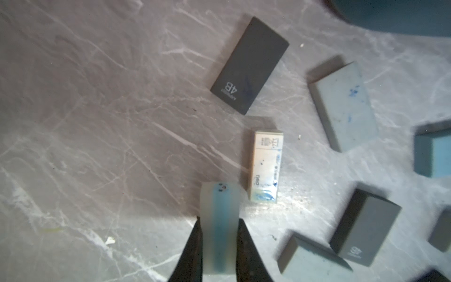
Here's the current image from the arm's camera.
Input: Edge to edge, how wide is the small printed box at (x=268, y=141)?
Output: 1.8cm
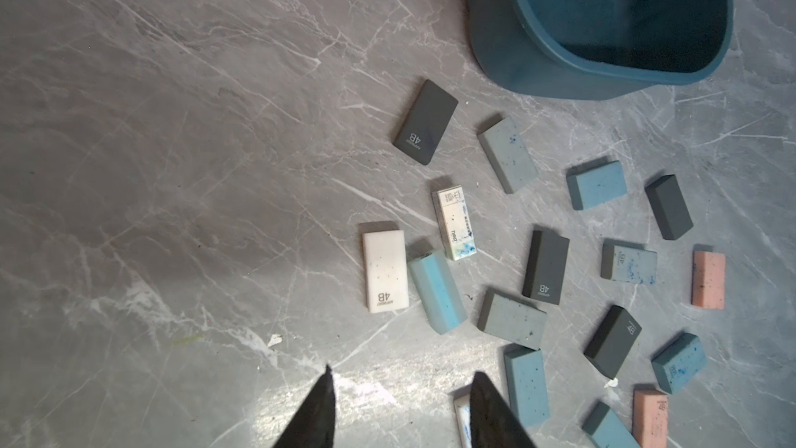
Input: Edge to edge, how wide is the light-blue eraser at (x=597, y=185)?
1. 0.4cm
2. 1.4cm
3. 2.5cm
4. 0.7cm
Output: 3
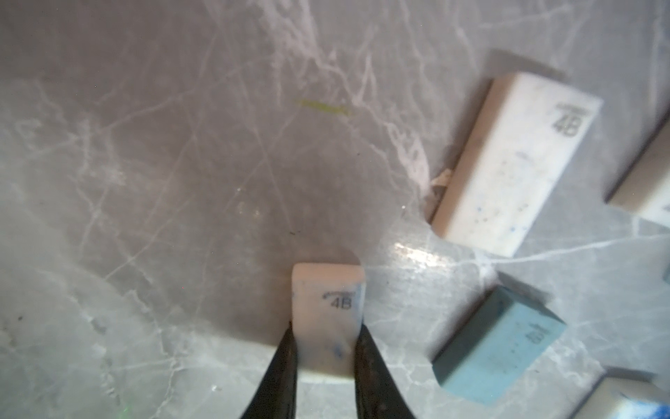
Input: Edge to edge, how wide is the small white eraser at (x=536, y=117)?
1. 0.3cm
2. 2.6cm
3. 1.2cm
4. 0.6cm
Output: 2
